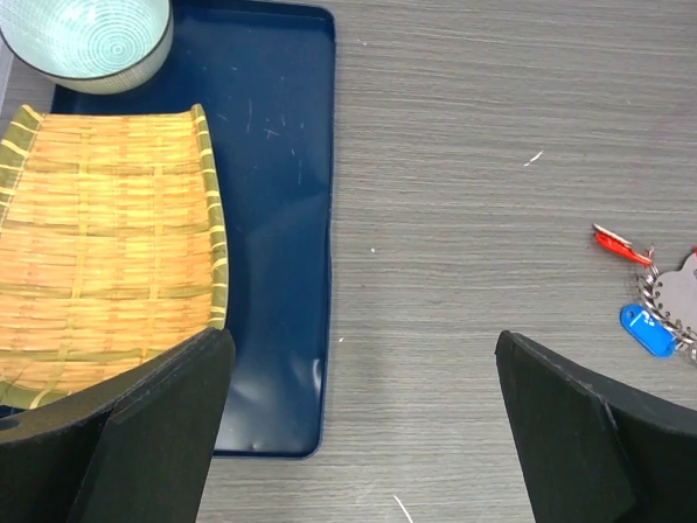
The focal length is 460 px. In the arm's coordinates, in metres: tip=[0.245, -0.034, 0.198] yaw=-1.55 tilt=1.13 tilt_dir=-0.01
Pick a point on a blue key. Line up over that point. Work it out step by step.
Blue key: at (636, 320)
Spot straight below the gripper: (345, 371)
Gap right in the image: about 0.228 m
Gap up in the image: about 0.040 m
Image right, in the arm's axes = (cos(yaw), sin(yaw)) = (cos(-1.55), sin(-1.55)) = (0.021, -1.000)
Image up, in the arm's axes = (-sin(yaw), cos(yaw)) = (1.000, 0.021)
Move = gap right * image right + gap up * image up = 0.228 * (0.021, -1.000) + 0.040 * (1.000, 0.021) = (0.045, -0.227) m
New position = tip + move = (0.245, -0.034) + (0.045, -0.227) = (0.290, -0.261) m
Distance to move = sqrt(0.045^2 + (-0.227)^2) = 0.231 m
Lined up before moving (within 0.02 m)? 0.231 >= 0.02, so no
